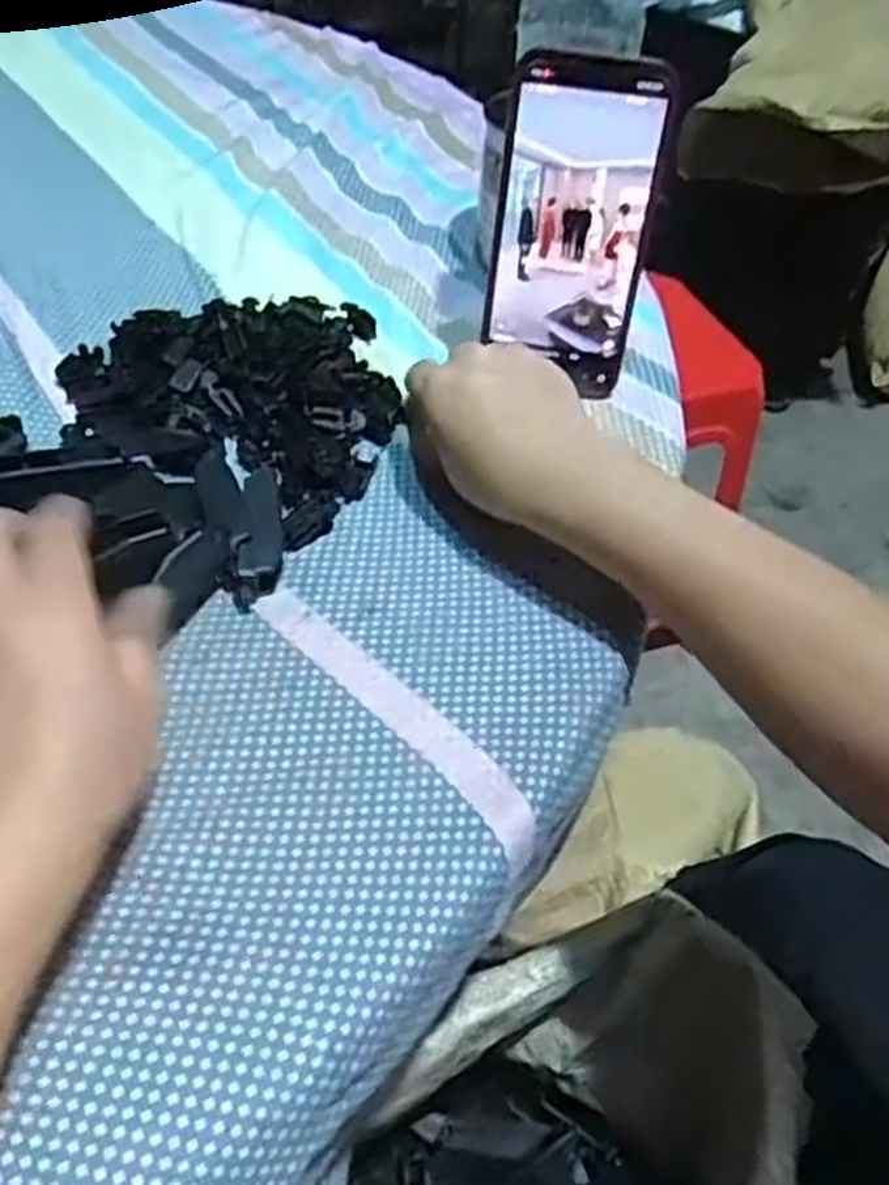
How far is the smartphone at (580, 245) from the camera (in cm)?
46.0
